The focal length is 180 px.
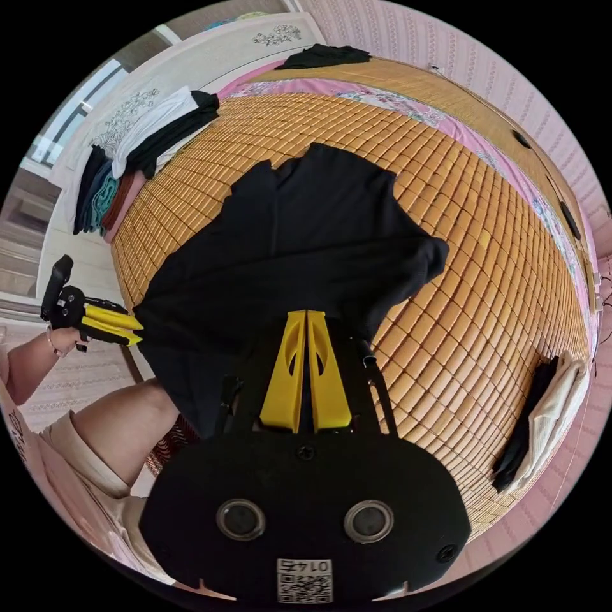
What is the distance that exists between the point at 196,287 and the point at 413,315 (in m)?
0.32

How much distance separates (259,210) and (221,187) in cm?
13.9

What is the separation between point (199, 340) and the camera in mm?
243

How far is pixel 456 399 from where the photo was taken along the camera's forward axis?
175 millimetres

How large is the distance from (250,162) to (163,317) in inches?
13.33

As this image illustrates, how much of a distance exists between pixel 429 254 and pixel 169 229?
46.6 centimetres

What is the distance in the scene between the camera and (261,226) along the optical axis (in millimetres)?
238

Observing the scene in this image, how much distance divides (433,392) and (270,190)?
0.36m

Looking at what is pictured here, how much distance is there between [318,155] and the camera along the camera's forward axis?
0.23 metres

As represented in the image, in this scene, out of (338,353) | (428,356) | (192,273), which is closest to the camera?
(338,353)

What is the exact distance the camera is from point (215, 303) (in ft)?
0.79

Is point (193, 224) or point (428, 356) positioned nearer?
point (428, 356)

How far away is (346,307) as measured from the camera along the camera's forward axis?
8.34 inches

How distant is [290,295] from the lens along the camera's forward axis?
0.23m

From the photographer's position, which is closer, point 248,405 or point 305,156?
point 248,405

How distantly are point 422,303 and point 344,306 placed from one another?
4.05 inches

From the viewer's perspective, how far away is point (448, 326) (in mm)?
187

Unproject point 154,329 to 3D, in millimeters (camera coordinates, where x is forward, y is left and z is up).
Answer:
(267, 293, -33)

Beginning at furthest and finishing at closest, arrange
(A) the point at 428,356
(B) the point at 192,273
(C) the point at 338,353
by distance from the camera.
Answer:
(B) the point at 192,273 > (A) the point at 428,356 > (C) the point at 338,353

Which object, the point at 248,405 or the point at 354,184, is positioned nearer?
the point at 248,405

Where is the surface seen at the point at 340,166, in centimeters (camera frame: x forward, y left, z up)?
(22.3, -5.1, 23.0)

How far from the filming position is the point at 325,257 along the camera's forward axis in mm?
223

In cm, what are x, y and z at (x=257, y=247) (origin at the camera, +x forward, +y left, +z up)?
(23.8, 7.1, 9.2)
